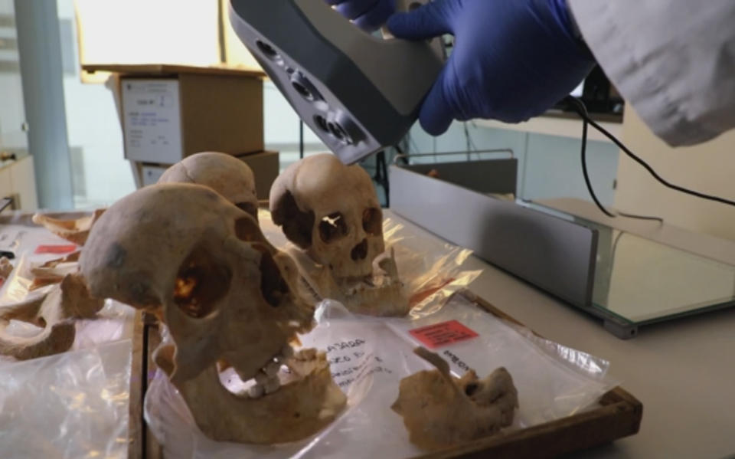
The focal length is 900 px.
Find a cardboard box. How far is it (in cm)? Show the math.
Location: (187, 111)
Endpoints: (85, 70), (262, 116)
Size in the image = sqrt((262 - 85)**2 + (116 - 70)**2) = 183 px
True size ~ 30.0 cm
Distance from the camera = focal length * true size / size in the image = 900 * 30.0 / 183 = 147.5 cm
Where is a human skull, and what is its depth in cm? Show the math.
Location: (213, 307)
Endpoints: (129, 197), (310, 434)
Size in the image = sqrt((310 - 129)**2 + (434 - 197)**2) = 298 px
True size ~ 23.4 cm
Distance from the camera = focal length * true size / size in the image = 900 * 23.4 / 298 = 70.7 cm
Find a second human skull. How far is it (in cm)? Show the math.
Location: (330, 214)
Endpoints: (292, 165), (371, 272)
Size in the image = sqrt((371 - 292)**2 + (272 - 165)**2) = 133 px
True size ~ 14.1 cm
Distance from the camera = focal length * true size / size in the image = 900 * 14.1 / 133 = 95.4 cm
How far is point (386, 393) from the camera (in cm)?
75.9
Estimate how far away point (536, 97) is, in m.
0.750
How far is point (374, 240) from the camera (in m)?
0.967
